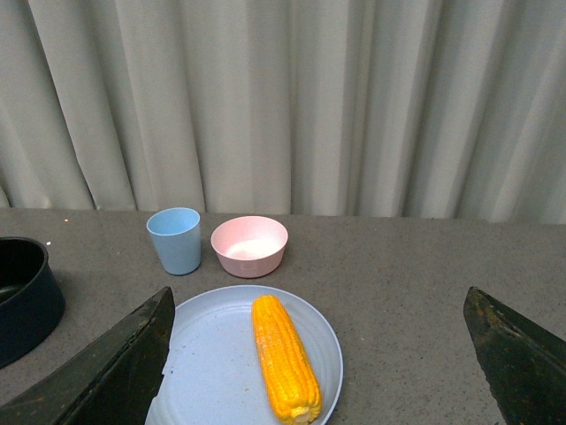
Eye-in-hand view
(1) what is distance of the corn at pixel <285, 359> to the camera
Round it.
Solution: About 0.35 m.
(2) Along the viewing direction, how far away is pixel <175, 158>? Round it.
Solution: About 0.64 m.
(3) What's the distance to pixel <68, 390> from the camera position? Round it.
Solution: About 0.06 m.
